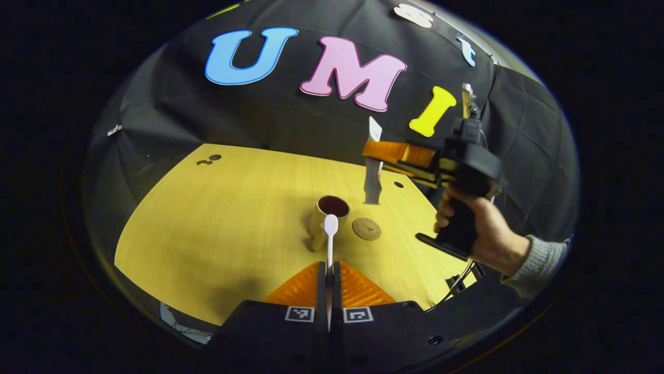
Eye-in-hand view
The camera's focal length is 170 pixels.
The distance from the camera to the point at (x=308, y=122) comes out to 60.7 cm.
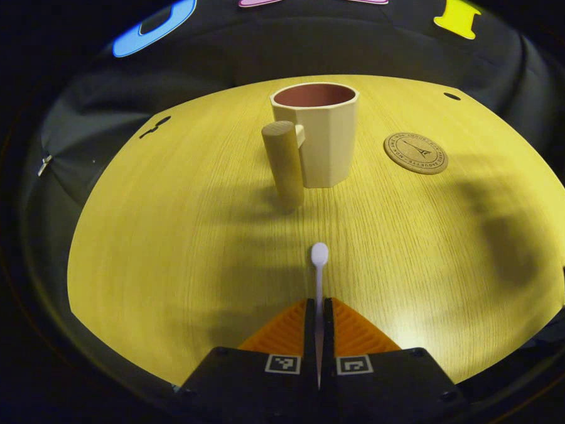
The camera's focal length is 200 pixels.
The distance from the camera to the point at (x=250, y=237) comes out to 18.6 cm.
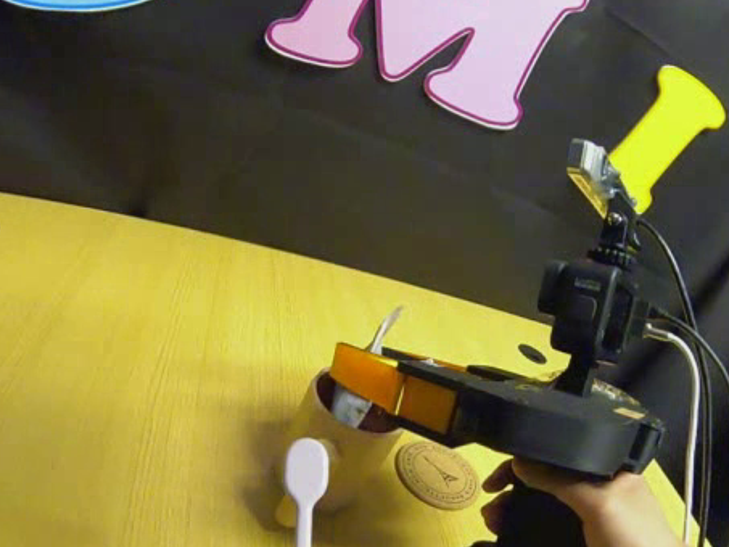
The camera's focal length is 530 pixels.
The distance from the camera to the point at (x=527, y=10) comes out to 57.5 cm.
